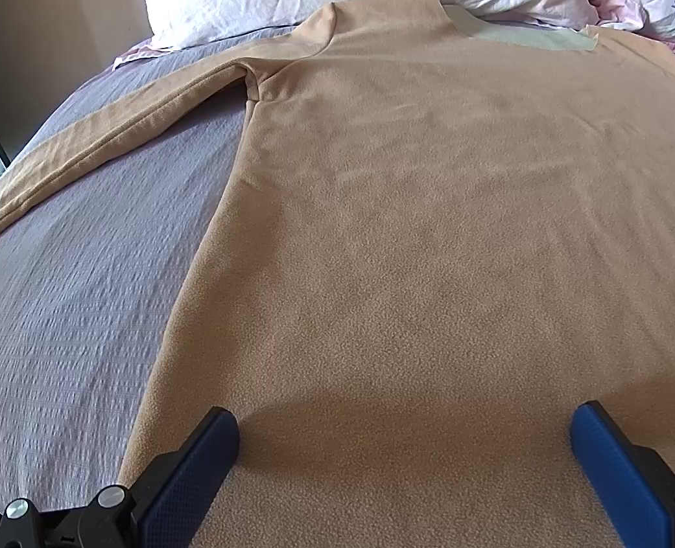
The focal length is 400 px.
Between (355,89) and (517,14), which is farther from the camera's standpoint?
(517,14)

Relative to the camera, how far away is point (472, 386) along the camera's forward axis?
113 mm

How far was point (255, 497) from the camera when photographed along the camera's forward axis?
101mm

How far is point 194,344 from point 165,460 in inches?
2.08

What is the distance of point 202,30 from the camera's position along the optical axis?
14.63 inches

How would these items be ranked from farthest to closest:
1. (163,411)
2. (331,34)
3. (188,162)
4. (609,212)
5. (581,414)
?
(331,34) > (188,162) > (609,212) > (163,411) > (581,414)

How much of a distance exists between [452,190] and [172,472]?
150mm

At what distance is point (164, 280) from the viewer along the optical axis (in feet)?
0.528

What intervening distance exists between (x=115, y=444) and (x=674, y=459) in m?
0.188

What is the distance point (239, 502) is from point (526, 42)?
1.290ft

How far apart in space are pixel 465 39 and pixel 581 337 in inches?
11.67

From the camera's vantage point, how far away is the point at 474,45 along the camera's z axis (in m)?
0.284

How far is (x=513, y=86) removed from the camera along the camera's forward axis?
0.229 metres

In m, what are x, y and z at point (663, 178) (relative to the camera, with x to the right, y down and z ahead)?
(0.174, -0.057, 0.161)

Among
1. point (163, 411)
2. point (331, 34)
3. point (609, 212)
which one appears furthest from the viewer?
point (331, 34)

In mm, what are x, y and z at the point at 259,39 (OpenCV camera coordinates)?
(-84, -227, 338)

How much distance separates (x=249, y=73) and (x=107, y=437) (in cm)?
22.4

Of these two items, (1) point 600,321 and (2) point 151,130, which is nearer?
(1) point 600,321

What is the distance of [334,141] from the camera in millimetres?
202

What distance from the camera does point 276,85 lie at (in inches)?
9.47

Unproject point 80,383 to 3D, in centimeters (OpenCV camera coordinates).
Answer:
(-10.7, 4.1, 13.4)

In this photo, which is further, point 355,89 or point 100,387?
point 355,89

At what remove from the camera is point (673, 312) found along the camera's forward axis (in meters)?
0.113
